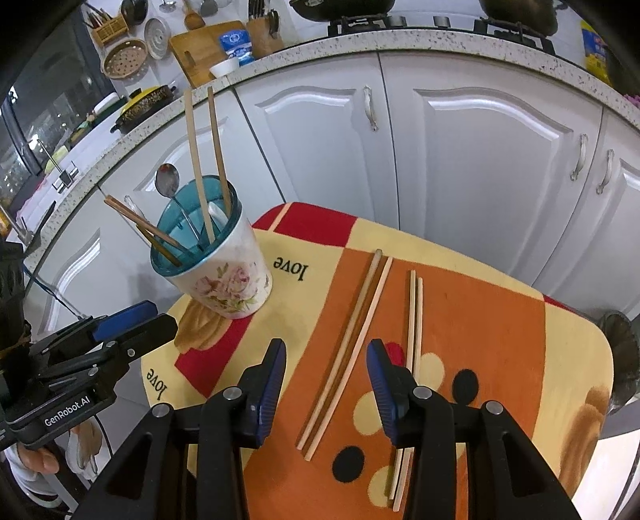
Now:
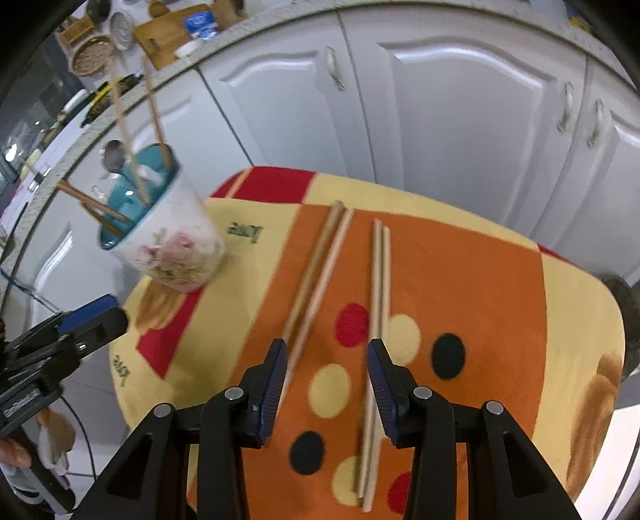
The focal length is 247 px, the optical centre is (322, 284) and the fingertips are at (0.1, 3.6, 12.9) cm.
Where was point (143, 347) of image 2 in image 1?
[182, 365]
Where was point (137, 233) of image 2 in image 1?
[200, 266]
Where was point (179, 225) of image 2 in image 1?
[239, 261]
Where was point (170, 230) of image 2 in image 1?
[231, 265]
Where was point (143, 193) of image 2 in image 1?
[208, 228]
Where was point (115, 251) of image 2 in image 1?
[173, 278]
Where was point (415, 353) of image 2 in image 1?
[440, 384]
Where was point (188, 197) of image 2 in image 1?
[248, 235]
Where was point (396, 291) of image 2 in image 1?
[427, 333]
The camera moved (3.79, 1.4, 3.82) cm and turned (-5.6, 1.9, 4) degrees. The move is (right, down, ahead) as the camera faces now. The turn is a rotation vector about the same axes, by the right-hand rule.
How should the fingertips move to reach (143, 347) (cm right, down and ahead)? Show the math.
Same point in image 1: (182, 365)
Lens distortion: too large to triangulate
Depth: about 24.2 cm
Right of the camera: about -22.5 cm
Down from the camera: about 7.9 cm
Offset = (right, down, depth) - fingertips = (-22.5, 7.9, 24.2) - (0.1, 3.6, 12.9) = (-22.6, 4.3, 11.3) cm
Between the fingers? no
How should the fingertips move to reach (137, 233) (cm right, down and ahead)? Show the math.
Same point in image 1: (200, 266)
Lens distortion: too large to triangulate
Depth: about 16.1 cm
Right of the camera: about -15.6 cm
Down from the camera: about -4.2 cm
Offset = (right, down, depth) - fingertips = (-15.6, -4.2, 16.1) - (0.1, 3.6, 12.9) = (-15.7, -7.8, 3.2) cm
Between the fingers? no
